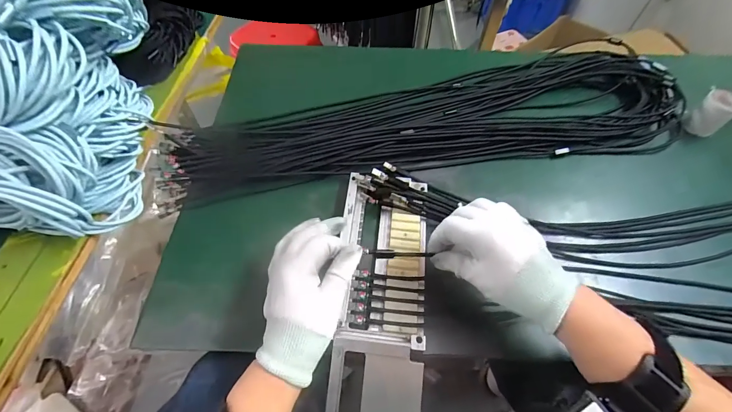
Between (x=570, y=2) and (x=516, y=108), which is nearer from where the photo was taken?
(x=516, y=108)

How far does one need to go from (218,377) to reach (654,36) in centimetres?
182.5

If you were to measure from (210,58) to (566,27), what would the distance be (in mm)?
1586

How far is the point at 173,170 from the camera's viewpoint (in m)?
0.42

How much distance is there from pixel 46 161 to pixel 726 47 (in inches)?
62.98

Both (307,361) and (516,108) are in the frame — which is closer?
(307,361)

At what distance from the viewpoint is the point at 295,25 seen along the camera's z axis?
4.146 feet

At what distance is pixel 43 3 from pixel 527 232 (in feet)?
1.59

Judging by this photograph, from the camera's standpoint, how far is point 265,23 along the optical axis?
4.124 feet

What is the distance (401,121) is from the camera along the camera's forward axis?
0.49m

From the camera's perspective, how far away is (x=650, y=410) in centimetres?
24.3

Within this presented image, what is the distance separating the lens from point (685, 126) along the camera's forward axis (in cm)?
50.8

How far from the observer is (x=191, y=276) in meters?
0.38

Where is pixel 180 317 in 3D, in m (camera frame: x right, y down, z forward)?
(-0.193, 0.116, 0.351)

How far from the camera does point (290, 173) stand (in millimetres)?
440

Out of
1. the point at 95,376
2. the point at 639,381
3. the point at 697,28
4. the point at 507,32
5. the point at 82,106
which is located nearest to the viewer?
the point at 639,381

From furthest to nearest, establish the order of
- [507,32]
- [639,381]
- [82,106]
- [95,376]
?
1. [507,32]
2. [95,376]
3. [82,106]
4. [639,381]

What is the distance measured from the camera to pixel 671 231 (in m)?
0.42

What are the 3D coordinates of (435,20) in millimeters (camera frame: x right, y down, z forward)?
(375, -1004, 1818)

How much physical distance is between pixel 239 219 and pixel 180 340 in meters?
0.14

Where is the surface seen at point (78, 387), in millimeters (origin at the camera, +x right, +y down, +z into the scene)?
(-501, 316, 586)

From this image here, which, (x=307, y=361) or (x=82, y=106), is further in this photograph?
(x=82, y=106)

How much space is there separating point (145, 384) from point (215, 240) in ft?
1.41
